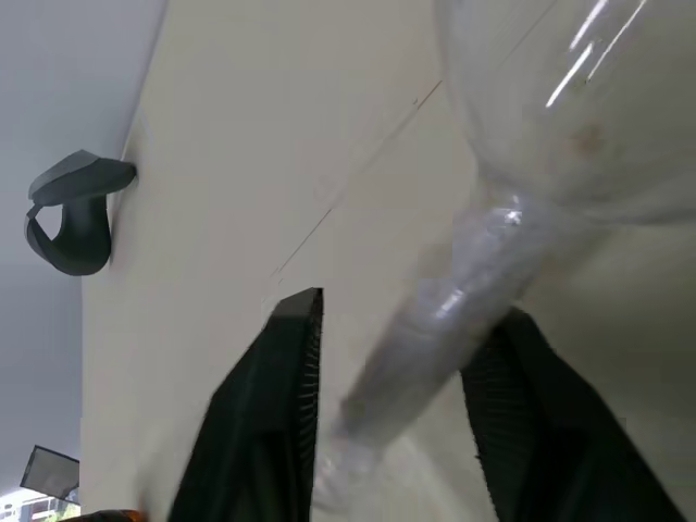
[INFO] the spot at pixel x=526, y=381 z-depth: 6.5 centimeters.
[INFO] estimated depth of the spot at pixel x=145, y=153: 46.7 centimeters.
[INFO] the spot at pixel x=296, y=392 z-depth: 6.3 centimeters.
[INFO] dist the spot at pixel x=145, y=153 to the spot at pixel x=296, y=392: 47.6 centimeters.
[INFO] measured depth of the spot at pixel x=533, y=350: 6.9 centimeters.
